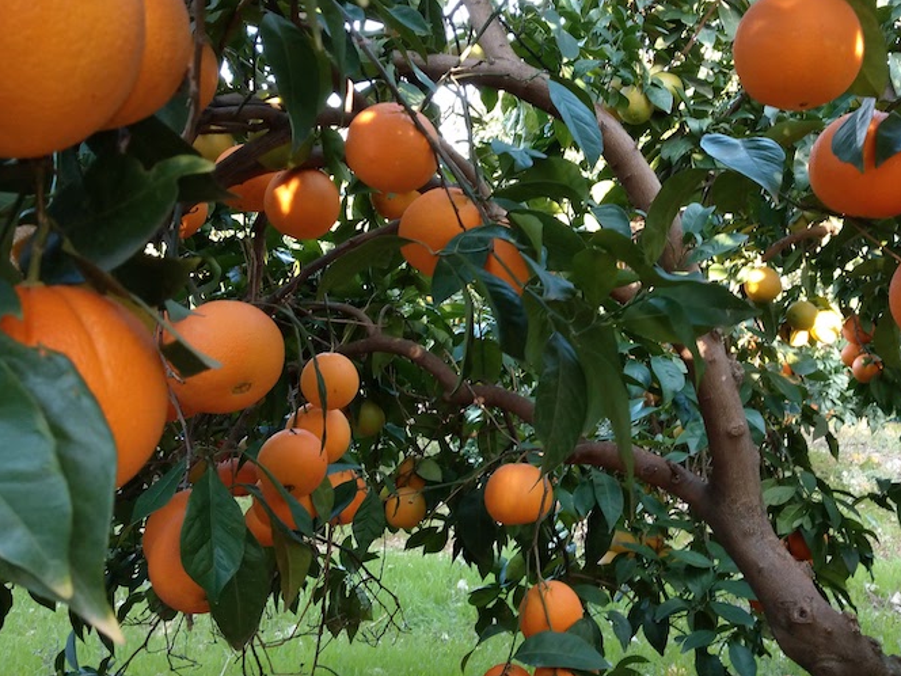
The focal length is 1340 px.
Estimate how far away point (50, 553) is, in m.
0.43
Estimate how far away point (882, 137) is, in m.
0.82
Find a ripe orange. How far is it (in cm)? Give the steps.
Position in the image: (102, 363)
Opposite edges: (23, 284), (159, 436)
Apparent size = sqrt((159 - 23)^2 + (436 - 284)^2) = 204 px
Physical size: about 8.1 cm
Depth = focal length * physical size / apparent size = 1340 * 8.1 / 204 = 53.2 cm
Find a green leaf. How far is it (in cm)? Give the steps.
Position in the image: (559, 401)
Opposite edges: (557, 466), (562, 335)
Apparent size = sqrt((562 - 557)^2 + (466 - 335)^2) = 131 px
Physical size: about 7.8 cm
Depth = focal length * physical size / apparent size = 1340 * 7.8 / 131 = 79.8 cm
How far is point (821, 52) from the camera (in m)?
0.77
